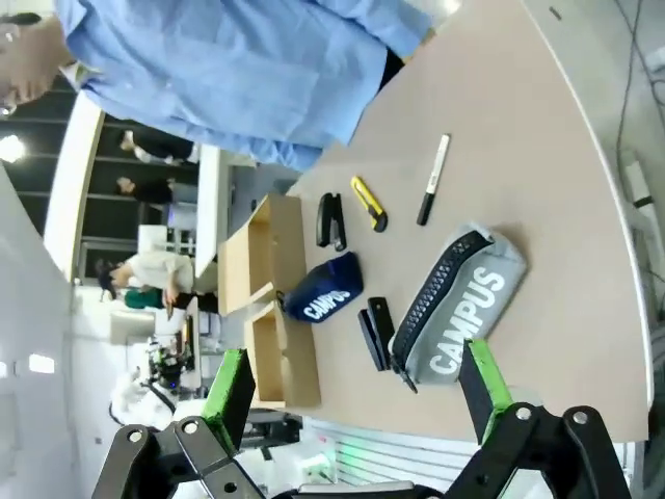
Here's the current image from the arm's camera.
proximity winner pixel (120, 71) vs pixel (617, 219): pixel (617, 219)
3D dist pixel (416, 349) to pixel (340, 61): 53.6 cm
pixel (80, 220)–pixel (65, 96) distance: 282.0 cm
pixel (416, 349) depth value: 43.4 cm
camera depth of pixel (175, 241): 516.8 cm
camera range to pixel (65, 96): 589.1 cm
